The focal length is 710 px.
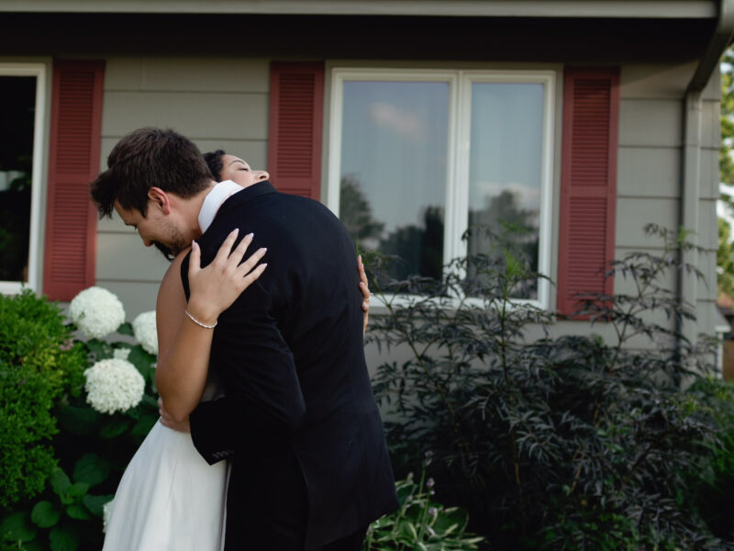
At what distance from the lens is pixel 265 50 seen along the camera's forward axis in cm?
486

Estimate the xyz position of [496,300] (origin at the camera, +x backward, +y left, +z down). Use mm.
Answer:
(-4232, -764, 149)

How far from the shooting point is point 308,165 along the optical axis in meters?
4.86

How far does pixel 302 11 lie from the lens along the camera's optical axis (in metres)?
4.37

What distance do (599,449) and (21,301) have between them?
9.57 feet

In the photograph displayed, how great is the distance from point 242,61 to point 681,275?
326 centimetres

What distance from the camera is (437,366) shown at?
13.5ft

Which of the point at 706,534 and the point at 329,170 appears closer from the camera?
the point at 706,534

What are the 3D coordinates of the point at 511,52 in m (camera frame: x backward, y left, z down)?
(-4.81, -0.96, -1.49)

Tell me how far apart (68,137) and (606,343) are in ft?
12.7

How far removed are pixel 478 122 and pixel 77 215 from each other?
2.83 m

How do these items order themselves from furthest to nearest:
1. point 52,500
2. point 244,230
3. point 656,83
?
1. point 656,83
2. point 52,500
3. point 244,230

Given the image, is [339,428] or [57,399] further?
[57,399]

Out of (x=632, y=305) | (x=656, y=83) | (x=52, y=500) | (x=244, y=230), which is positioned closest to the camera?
(x=244, y=230)

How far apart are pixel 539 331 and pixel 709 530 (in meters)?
1.49

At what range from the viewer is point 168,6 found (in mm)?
4387

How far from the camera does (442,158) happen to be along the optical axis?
494 centimetres

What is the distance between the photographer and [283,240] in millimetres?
1487

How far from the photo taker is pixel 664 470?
145 inches

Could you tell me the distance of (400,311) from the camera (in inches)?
154

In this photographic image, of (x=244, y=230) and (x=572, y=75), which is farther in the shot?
(x=572, y=75)

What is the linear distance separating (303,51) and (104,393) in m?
2.77

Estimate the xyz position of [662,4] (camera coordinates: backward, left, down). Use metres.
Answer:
(-4.31, -1.76, -1.61)
